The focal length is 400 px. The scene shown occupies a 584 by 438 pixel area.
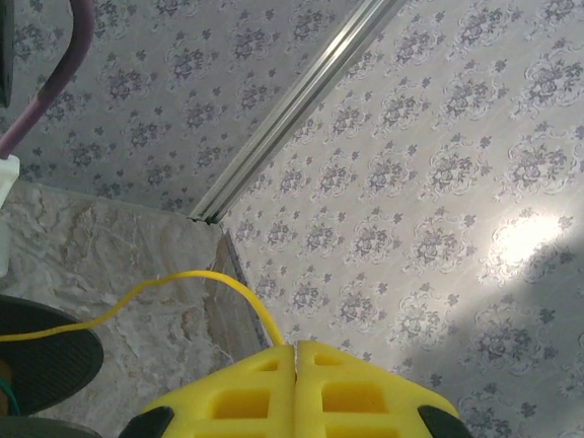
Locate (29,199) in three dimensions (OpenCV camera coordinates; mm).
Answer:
(-333, -25, 497)

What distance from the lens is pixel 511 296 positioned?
15.20 inches

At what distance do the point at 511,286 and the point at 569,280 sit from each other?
0.048 metres

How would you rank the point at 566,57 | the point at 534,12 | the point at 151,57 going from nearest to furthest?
the point at 566,57, the point at 534,12, the point at 151,57

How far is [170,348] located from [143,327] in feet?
0.137

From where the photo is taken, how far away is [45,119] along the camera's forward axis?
0.509 meters

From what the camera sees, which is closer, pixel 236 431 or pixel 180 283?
pixel 236 431

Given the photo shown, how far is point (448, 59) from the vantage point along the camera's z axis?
0.478 metres

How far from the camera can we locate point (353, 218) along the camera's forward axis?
1.758 feet

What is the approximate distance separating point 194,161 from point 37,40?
277 millimetres

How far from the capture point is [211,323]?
554 mm

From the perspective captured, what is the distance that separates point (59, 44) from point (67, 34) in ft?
0.050

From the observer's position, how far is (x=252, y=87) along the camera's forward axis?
59.3 cm

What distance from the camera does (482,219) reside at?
1.371 ft

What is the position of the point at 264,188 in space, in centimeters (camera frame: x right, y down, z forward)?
(-4.8, -5.3, 67.9)

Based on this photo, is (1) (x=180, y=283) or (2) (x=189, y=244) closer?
(1) (x=180, y=283)

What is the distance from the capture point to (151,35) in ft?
1.576
